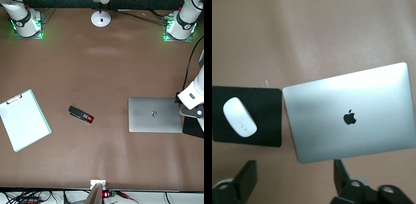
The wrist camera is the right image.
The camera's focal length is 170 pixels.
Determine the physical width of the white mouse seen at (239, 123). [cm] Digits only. 6.0
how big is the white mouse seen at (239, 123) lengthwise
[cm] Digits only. 11.0
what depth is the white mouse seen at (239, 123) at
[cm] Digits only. 43.4
